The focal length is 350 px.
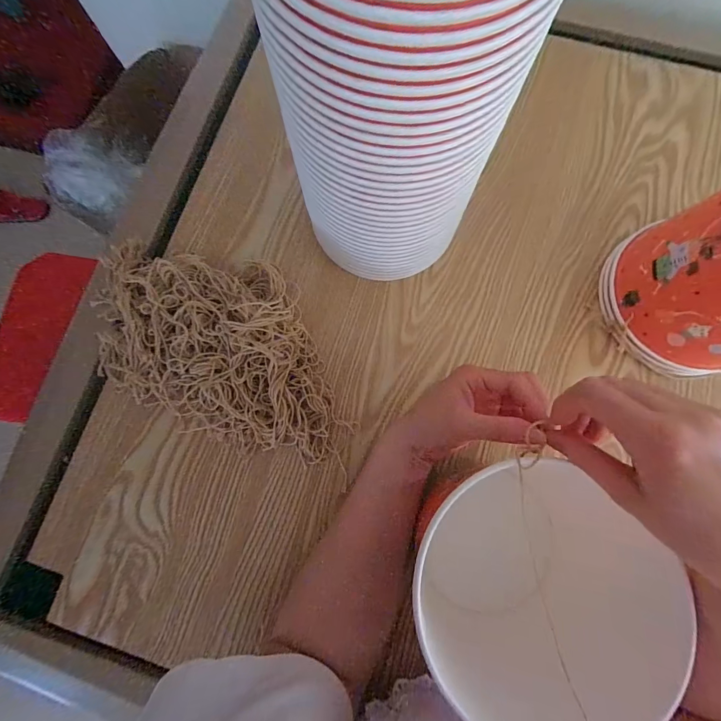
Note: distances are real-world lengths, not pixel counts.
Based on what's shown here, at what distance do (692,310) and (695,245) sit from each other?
0.051m

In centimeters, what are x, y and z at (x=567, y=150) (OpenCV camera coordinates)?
(24.4, -24.7, 41.5)

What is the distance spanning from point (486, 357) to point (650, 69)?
42.4cm

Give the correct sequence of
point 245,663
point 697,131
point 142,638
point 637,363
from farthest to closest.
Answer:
point 697,131 > point 637,363 > point 142,638 > point 245,663

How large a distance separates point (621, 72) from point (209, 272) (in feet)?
1.798

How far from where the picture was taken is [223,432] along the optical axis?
0.348 m

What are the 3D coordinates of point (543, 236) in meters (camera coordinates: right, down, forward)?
(0.205, -0.139, 0.393)

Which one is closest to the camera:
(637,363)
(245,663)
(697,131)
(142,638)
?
(245,663)

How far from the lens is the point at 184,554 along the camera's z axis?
1.118ft

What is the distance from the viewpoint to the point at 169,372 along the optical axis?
1.105 feet

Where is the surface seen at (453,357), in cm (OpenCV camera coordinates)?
(9.8, -0.3, 37.0)

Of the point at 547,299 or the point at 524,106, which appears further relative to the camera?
the point at 524,106

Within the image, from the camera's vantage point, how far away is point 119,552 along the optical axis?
13.35 inches

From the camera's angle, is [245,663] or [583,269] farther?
[583,269]

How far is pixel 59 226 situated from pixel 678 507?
50.6cm

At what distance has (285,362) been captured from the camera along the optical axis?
0.329 metres

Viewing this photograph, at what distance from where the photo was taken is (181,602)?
13.14 inches

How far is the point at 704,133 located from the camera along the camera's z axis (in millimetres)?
414

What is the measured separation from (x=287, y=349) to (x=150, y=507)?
20.8 cm

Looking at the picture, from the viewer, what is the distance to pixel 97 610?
331mm

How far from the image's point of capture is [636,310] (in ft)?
1.104

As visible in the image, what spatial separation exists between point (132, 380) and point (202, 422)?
3.04 inches

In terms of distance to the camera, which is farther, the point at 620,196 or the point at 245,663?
the point at 620,196
